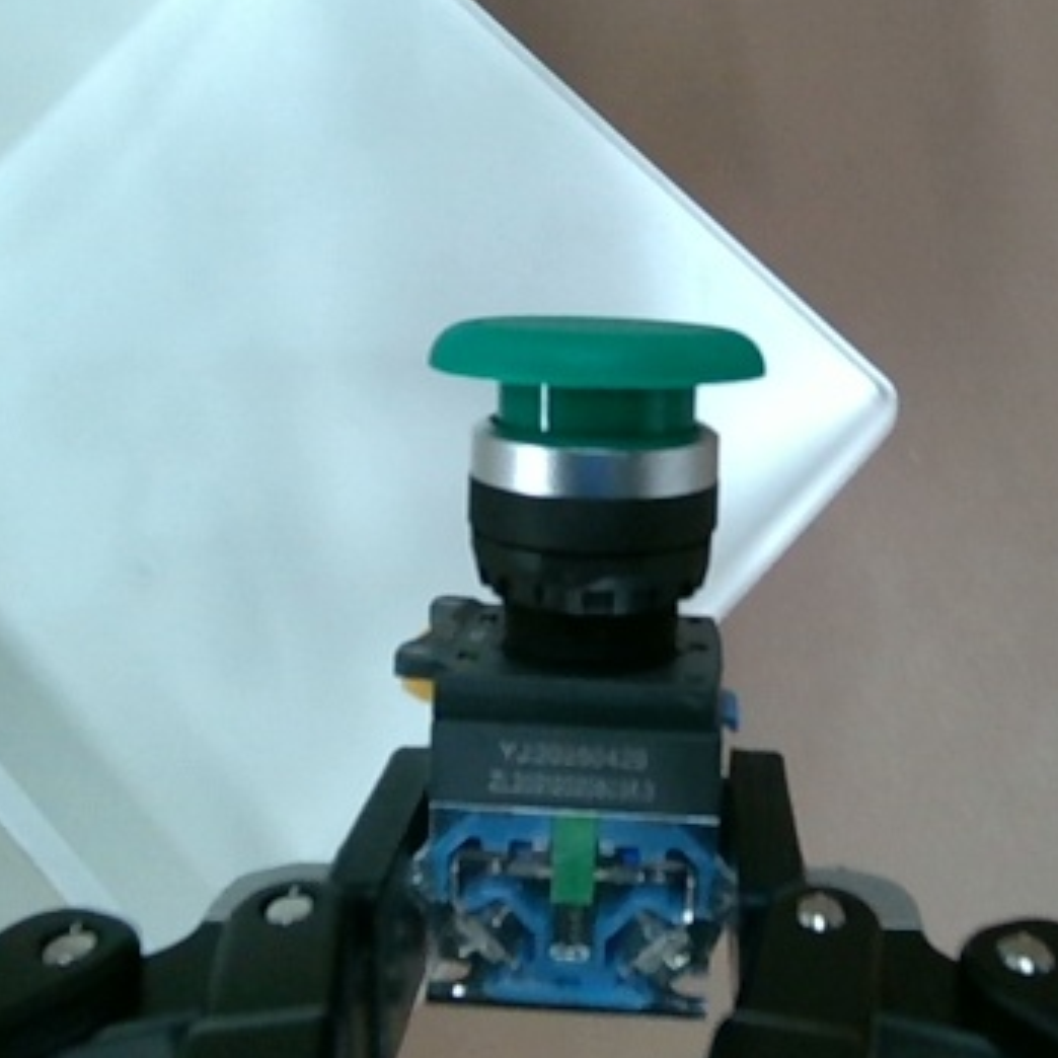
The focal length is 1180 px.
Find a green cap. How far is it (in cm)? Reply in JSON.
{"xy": [585, 381], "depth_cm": 12.2}
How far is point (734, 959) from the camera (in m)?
0.136
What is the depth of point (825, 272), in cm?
41.2
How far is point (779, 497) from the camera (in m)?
0.353
